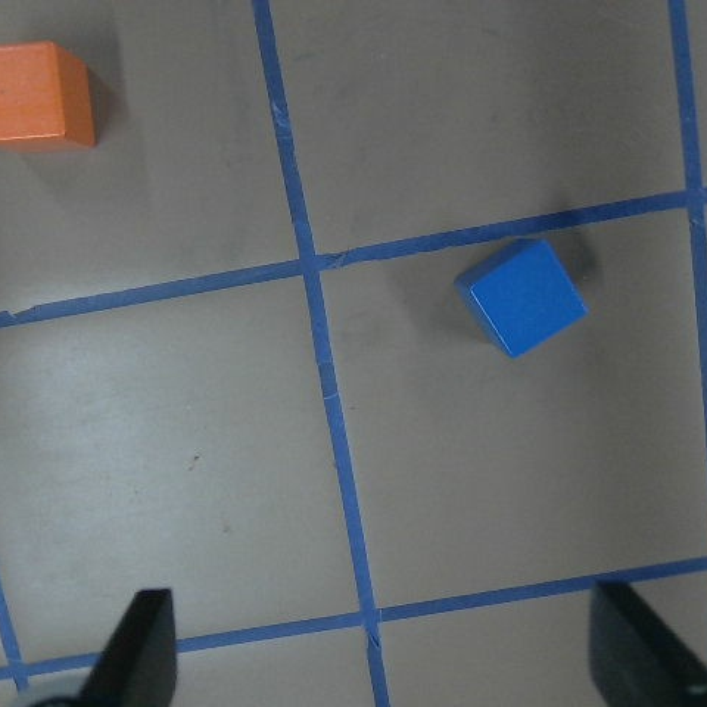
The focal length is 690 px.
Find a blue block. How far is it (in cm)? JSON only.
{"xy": [519, 293], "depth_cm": 37.5}
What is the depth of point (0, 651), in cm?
47.0
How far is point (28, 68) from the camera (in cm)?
35.8
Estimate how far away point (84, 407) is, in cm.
43.9
